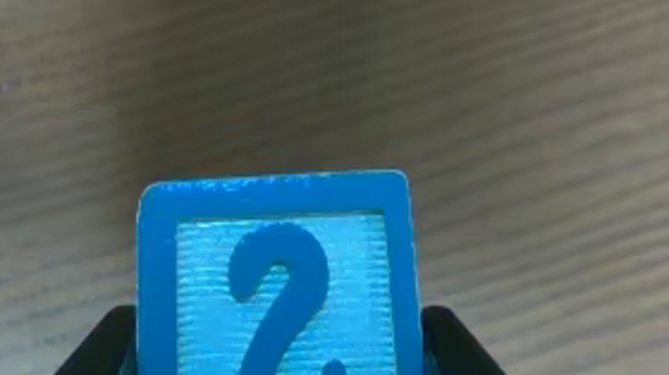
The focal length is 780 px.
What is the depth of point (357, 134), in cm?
16.0
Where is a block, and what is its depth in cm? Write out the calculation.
Pixel: (278, 268)
Opposite edges: (140, 329), (419, 314)
Span in the image = √((419 − 140)² + (329 − 314)²) = 279 px
True span ≈ 2.9 cm
Depth = focal length × true span / span in the image = 780 × 2.9 / 279 = 8.1 cm
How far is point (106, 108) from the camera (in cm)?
15.7
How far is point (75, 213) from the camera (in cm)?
15.4
